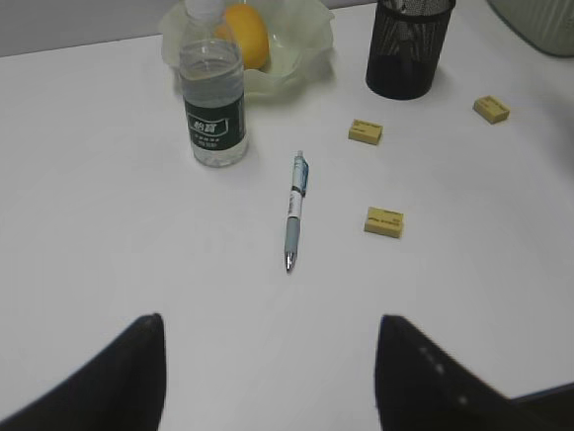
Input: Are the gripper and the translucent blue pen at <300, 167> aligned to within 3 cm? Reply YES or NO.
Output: NO
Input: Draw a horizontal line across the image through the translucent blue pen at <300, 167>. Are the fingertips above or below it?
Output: In the image, the fingertips are below the translucent blue pen at <300, 167>.
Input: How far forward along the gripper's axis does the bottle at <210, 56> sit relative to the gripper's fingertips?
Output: Counting only the direction the gripper points, the bottle at <210, 56> is ahead of the jaw tips by 33.7 cm.
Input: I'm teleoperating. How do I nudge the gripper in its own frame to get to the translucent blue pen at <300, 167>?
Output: In the end effector's frame, the offset from the fingertips to the translucent blue pen at <300, 167> is 3.8 cm to the right, 5.1 cm down and 37.6 cm forward.
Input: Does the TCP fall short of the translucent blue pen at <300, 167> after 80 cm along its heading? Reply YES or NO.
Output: NO
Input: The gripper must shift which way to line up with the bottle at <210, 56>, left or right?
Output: Relative to the gripper, the bottle at <210, 56> is on the left.
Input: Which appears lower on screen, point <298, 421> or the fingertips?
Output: Point <298, 421> is lower in the picture.
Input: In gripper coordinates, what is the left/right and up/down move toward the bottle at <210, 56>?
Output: The sideways and vertical offset from the gripper's axis to the bottle at <210, 56> is 4.5 cm to the left and 5.6 cm up.
